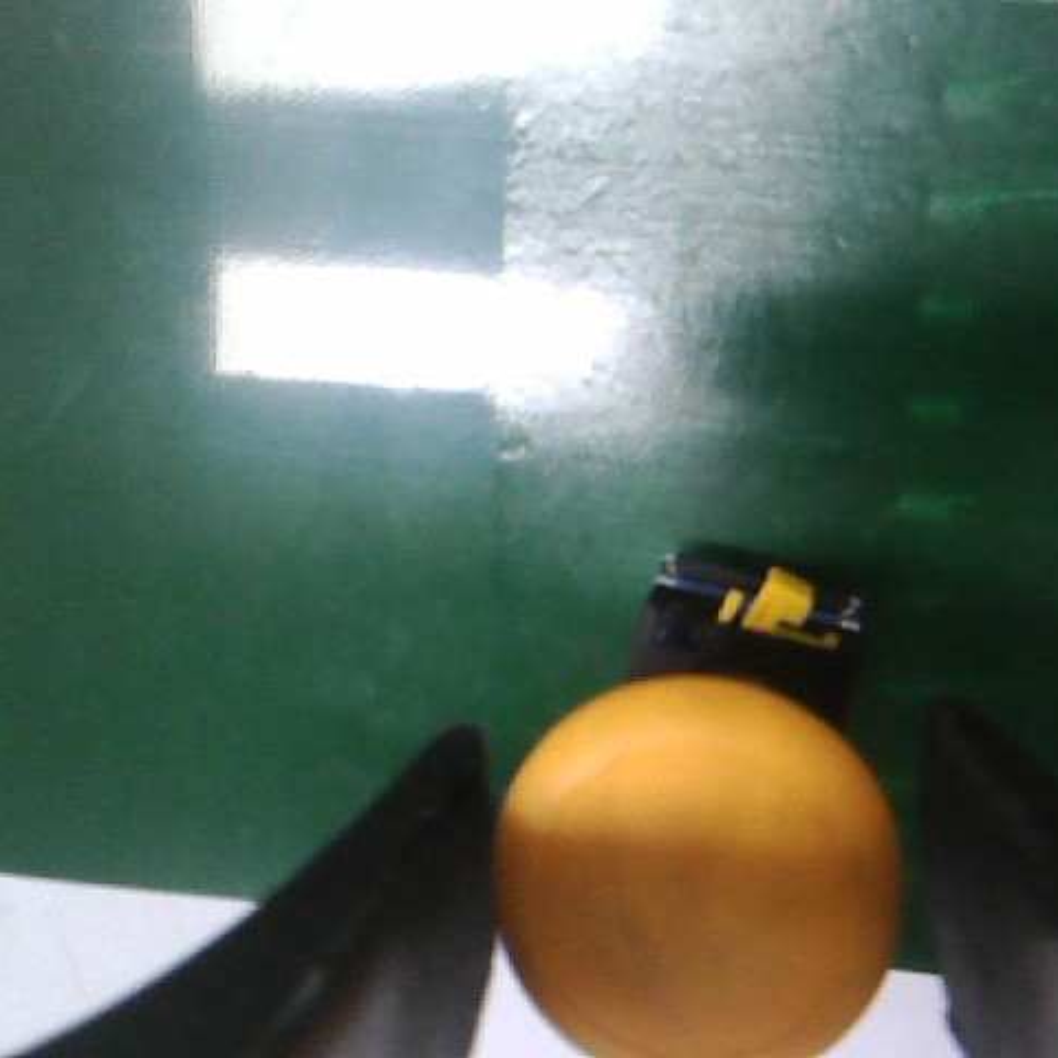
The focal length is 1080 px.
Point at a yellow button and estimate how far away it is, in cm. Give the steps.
Location: (695, 862)
Edges: (497, 866), (900, 866)
Span in pixels = 900 - 497 = 403 px
Physical span: about 3.9 cm
Depth = focal length * physical span / span in pixels = 1080 * 3.9 / 403 = 10.5 cm
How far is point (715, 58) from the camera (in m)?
0.160
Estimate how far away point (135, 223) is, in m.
0.170
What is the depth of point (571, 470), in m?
0.169
